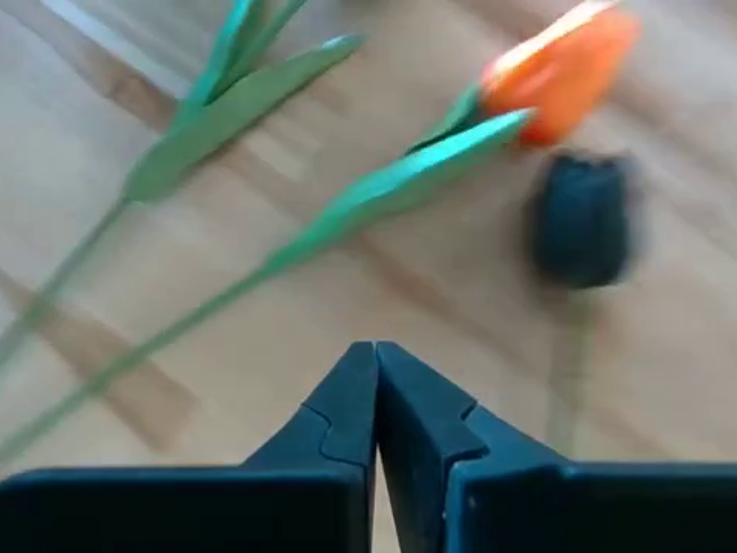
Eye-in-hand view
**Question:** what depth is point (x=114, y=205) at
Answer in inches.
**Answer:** 7.8 in

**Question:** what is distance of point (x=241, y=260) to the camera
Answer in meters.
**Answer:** 0.196 m

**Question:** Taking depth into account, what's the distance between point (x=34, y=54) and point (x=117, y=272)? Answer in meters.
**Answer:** 0.097 m

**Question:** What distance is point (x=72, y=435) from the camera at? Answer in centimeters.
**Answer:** 20.4 cm

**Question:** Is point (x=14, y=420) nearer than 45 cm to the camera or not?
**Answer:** yes

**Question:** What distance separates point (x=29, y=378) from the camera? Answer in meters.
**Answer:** 0.203 m

